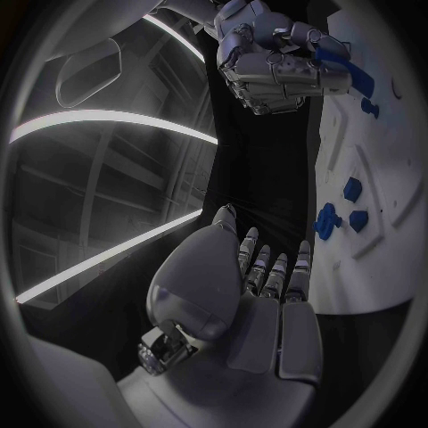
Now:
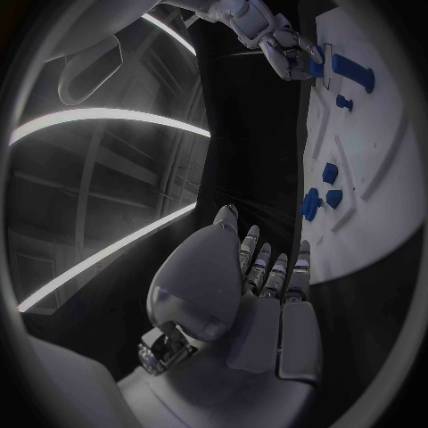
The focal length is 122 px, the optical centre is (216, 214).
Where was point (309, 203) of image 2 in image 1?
[325, 221]
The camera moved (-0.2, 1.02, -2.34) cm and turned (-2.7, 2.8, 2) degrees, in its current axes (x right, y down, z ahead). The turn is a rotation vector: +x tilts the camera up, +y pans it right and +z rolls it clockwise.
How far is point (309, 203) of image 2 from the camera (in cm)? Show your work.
Match in image 1: (325, 221)
Lens distortion: too large to triangulate
Estimated depth ~ 17.0 cm
